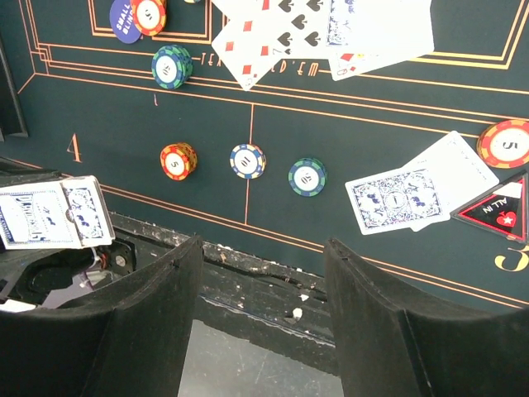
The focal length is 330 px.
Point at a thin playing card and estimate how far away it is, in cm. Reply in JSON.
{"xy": [392, 200], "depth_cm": 33.2}
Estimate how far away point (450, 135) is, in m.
0.290
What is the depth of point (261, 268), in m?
0.441
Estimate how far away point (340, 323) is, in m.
0.116
